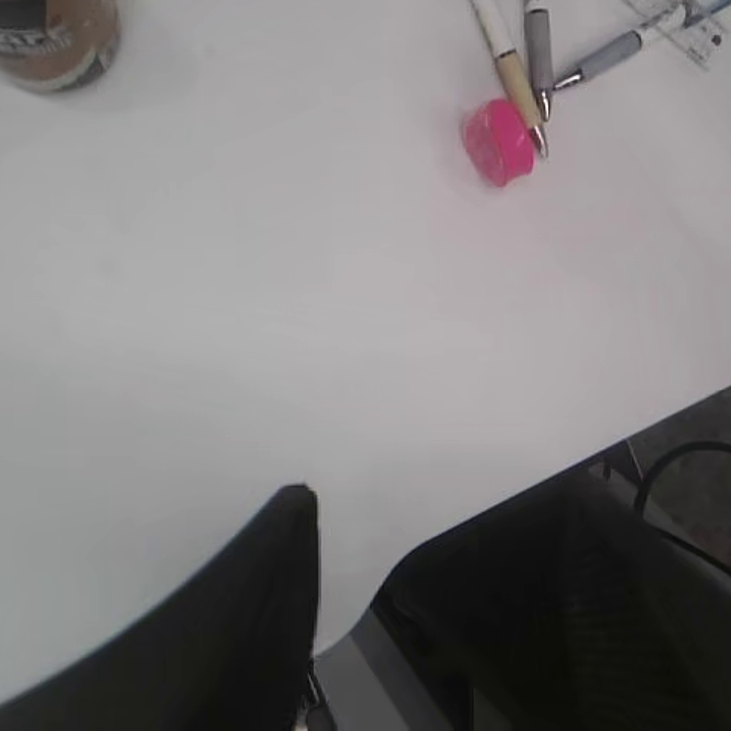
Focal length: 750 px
Give me the depth of the sharpener at (497, 142). Give it in millimeters.
Answer:
350 millimeters.
Tell me how to nudge the arm so it's aiming right at the sharpener at (497, 142). Give it in millimeters.
Answer:
Right: 27 millimeters / up: 33 millimeters.
